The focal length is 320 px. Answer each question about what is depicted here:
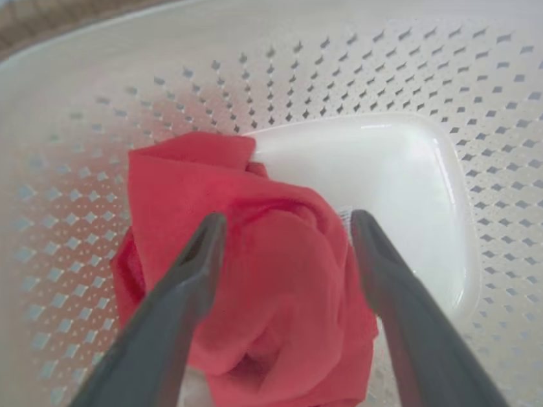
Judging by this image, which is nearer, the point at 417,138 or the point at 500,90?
the point at 500,90

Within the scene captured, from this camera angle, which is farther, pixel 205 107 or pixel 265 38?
pixel 205 107

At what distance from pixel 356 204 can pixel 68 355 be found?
20.3 cm

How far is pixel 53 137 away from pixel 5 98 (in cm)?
2.6

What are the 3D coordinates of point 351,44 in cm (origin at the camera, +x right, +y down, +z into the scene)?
(4.0, -8.0, 15.7)

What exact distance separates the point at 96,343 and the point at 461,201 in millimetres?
269

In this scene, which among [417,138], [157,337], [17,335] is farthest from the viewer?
[417,138]

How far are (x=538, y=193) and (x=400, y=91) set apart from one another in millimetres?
114

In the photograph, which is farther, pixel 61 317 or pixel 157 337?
pixel 61 317

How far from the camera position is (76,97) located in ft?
0.458

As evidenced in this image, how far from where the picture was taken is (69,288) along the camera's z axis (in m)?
0.156

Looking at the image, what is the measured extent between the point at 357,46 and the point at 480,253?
19.9cm

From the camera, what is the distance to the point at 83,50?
124 millimetres

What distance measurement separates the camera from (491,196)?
232mm

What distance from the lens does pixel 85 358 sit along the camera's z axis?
157 mm

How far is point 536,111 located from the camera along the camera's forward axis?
0.577 feet

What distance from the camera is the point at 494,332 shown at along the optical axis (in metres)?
0.222

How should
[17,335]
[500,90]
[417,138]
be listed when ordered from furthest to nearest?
1. [417,138]
2. [500,90]
3. [17,335]

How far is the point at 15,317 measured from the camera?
0.418ft

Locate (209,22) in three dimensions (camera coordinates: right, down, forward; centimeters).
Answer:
(-2.5, -7.2, 12.8)

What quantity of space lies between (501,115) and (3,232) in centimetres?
27.4

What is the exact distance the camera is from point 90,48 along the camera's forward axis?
0.409ft

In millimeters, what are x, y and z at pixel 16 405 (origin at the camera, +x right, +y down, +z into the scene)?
(-94, 75, 120)
